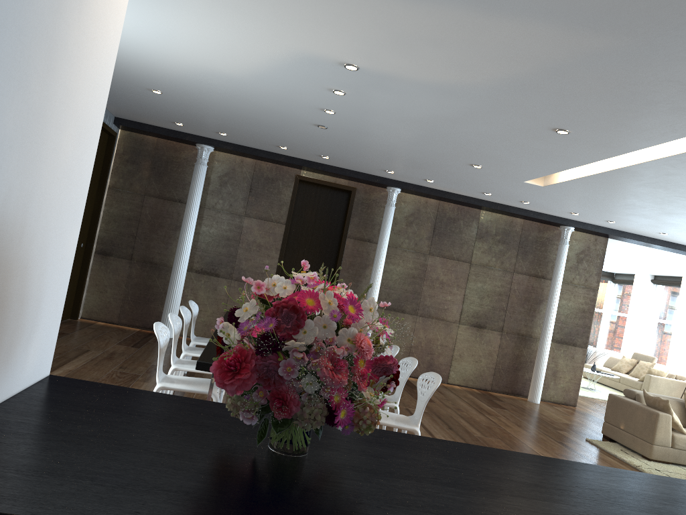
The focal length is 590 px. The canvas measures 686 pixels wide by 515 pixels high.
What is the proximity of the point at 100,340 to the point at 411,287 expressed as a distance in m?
4.69

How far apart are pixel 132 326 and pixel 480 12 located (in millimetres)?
7367

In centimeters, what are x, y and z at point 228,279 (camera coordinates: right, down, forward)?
(-177, 35, 918)

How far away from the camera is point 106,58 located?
1911 mm

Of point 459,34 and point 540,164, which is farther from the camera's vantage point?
point 540,164

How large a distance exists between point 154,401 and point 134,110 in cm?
673

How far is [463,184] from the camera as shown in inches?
327

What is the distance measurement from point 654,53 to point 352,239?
6396mm

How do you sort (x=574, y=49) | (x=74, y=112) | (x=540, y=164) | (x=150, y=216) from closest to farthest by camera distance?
(x=74, y=112)
(x=574, y=49)
(x=540, y=164)
(x=150, y=216)

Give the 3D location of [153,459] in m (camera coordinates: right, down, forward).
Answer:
(-0.46, 0.49, 1.44)

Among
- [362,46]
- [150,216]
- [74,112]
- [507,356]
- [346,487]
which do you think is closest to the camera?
[346,487]

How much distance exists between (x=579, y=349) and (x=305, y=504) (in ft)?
31.5

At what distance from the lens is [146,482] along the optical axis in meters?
1.29

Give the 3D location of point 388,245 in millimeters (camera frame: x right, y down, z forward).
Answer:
(736, -188, 9532)

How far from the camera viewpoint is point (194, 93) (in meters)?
6.27

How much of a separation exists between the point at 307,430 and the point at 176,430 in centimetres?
40

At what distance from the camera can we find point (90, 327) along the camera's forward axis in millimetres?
8311

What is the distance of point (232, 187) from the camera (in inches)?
362

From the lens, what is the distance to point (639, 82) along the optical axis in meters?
3.73

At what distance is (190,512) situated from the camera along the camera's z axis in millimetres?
1193

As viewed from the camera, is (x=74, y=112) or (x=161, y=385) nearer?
(x=74, y=112)

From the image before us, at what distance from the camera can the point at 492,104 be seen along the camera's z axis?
4.70 m

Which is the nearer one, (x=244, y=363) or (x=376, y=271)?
(x=244, y=363)
